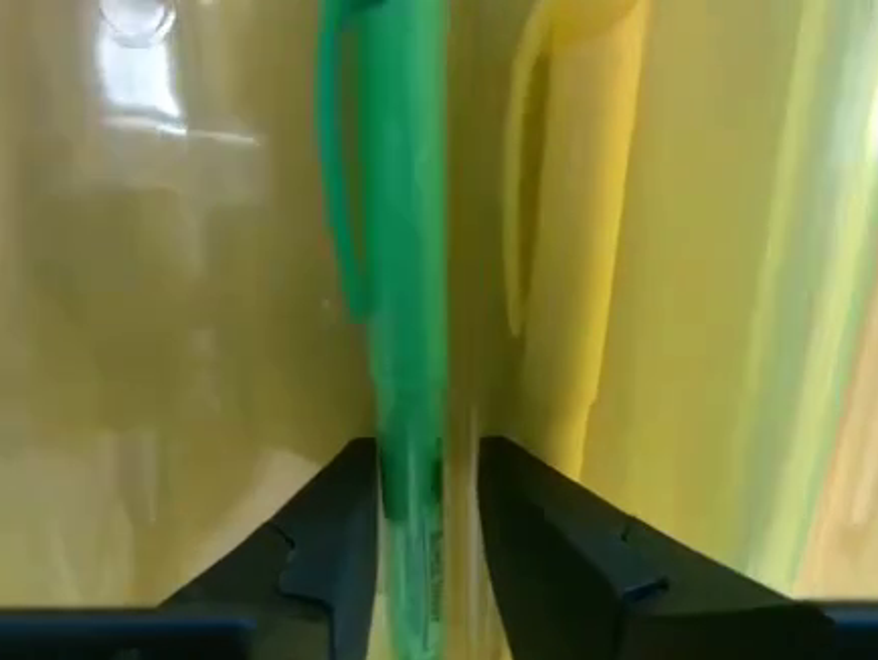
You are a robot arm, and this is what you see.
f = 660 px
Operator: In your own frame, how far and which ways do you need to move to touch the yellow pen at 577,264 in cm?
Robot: 2 centimetres to the right, 4 centimetres up, 0 centimetres back.
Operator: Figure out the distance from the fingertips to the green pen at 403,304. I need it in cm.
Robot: About 3 centimetres.
